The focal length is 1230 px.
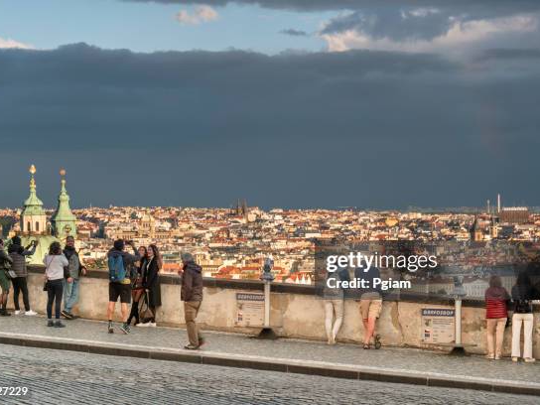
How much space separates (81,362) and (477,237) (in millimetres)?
40523

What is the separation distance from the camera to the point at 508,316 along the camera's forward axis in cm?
1986

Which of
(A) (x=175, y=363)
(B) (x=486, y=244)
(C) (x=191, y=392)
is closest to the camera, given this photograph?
(C) (x=191, y=392)

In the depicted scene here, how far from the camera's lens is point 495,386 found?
55.9 ft

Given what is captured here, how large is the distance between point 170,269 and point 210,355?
4918cm

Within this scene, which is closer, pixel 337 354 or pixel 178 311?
pixel 337 354

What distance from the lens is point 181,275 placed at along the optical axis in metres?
21.6

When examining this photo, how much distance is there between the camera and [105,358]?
1973 cm

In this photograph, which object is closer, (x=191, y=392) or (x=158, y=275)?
(x=191, y=392)

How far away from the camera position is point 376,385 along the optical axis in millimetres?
17372

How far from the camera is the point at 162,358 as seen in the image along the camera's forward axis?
19.9 meters

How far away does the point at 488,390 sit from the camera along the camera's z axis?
1706 centimetres

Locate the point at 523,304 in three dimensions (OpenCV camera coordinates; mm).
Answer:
(4027, 1616, 19549)

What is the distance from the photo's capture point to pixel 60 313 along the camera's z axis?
23593 mm

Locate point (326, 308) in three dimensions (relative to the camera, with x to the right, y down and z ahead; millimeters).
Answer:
(970, 1828, 21259)

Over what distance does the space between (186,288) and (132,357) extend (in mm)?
1439

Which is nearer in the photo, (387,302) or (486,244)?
(387,302)

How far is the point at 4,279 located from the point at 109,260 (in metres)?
2.94

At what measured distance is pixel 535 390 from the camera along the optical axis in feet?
55.1

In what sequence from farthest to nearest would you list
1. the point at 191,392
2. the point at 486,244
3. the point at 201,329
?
the point at 486,244 → the point at 201,329 → the point at 191,392

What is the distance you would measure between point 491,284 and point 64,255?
8763mm

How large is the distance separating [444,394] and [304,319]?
5.53 metres

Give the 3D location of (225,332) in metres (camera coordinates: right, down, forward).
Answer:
(-0.82, 2.41, 22.88)
